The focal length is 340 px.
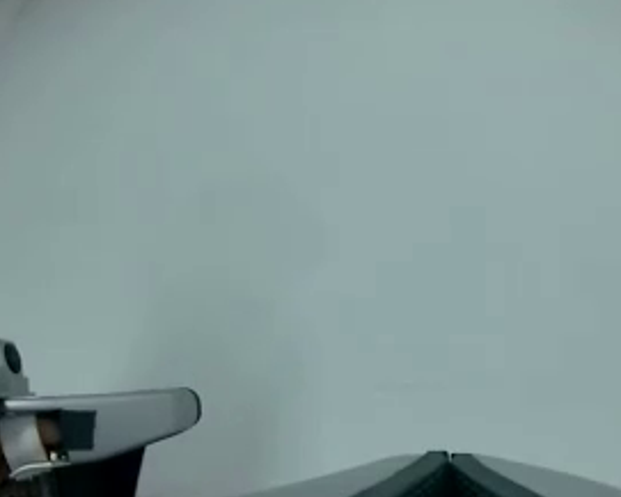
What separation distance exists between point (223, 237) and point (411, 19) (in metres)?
0.591

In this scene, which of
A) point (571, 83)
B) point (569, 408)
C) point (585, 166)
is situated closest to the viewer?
point (569, 408)

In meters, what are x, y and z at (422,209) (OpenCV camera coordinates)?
(0.171, -0.064, 0.529)

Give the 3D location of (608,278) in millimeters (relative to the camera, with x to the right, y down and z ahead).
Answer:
(459, 37, 406)

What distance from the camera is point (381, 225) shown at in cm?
53.8

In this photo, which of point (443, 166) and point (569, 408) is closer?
point (569, 408)

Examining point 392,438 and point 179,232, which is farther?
point 179,232

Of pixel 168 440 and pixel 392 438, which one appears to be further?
pixel 168 440

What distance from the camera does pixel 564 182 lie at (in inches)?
18.85

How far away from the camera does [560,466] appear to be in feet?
1.125

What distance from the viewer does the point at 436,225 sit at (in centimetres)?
51.4

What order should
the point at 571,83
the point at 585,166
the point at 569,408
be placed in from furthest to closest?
the point at 571,83, the point at 585,166, the point at 569,408

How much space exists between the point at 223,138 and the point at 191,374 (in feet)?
1.350

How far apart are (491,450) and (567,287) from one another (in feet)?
0.911

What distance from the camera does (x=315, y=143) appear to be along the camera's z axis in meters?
0.622

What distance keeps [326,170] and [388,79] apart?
0.228 meters

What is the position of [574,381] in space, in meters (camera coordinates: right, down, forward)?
(0.369, 0.194, 0.376)

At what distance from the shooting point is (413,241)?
51.5cm

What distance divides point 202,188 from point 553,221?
1.973 ft

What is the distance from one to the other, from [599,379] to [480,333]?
8.11 inches

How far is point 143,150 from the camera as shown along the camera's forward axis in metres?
0.726

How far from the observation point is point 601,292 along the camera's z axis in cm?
40.4

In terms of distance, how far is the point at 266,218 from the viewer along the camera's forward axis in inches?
23.35
